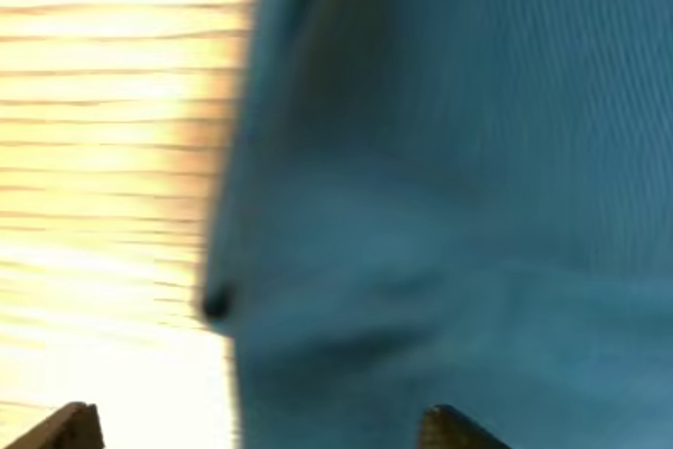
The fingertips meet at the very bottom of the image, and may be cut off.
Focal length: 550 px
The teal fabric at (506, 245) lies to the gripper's right.
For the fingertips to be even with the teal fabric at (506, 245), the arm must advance 100 mm.
